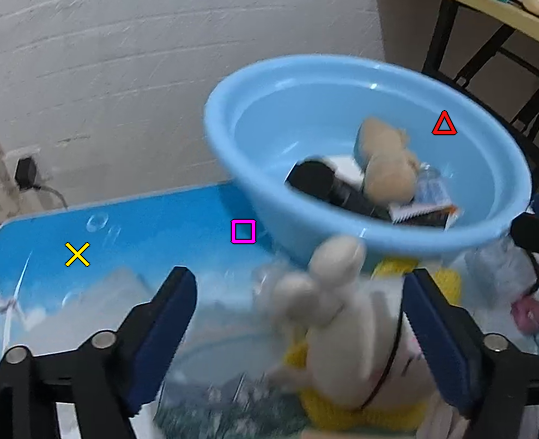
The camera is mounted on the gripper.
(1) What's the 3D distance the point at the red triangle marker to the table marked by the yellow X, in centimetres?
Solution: About 36.0 cm.
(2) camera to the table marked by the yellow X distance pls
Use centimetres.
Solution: About 24.7 cm.
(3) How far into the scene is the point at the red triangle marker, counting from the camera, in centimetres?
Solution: About 29.1 cm.
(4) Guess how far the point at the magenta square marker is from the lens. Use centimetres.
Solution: About 27.5 cm.
